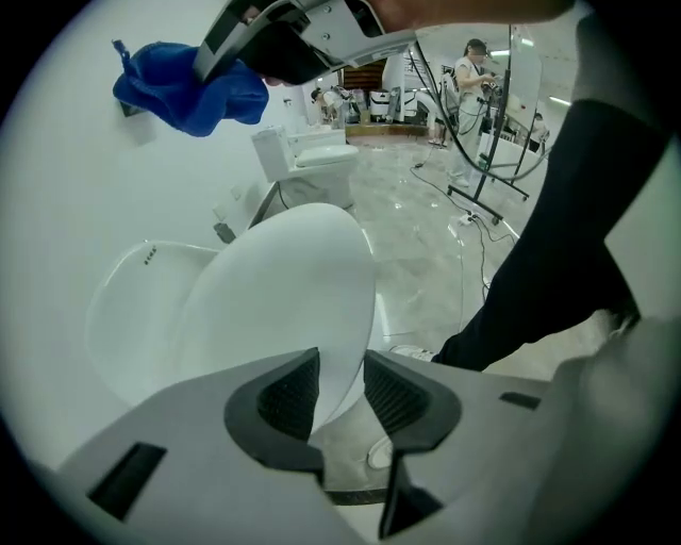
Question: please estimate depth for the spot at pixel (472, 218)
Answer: 102.4 cm

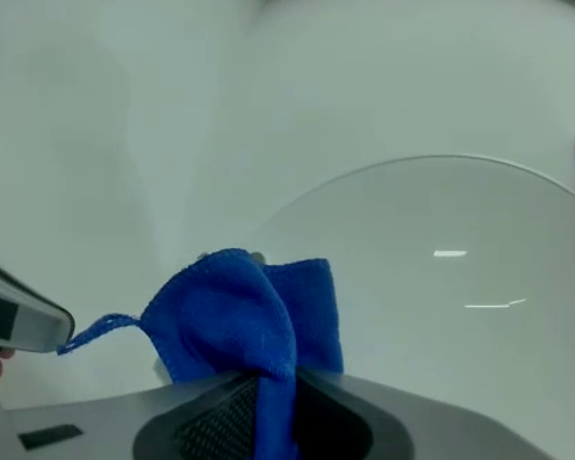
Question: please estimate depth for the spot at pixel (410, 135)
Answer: 40.2 cm

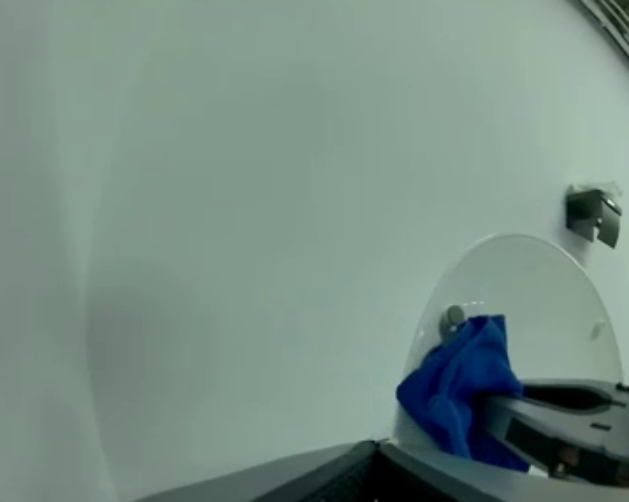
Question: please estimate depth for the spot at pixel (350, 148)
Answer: 46.6 cm

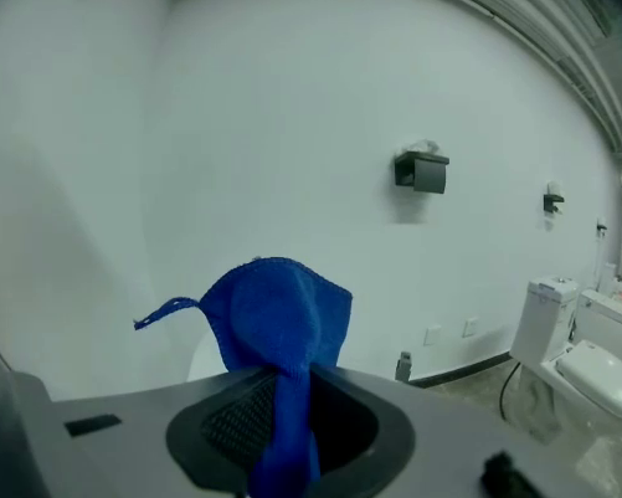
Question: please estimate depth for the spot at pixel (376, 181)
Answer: 67.9 cm

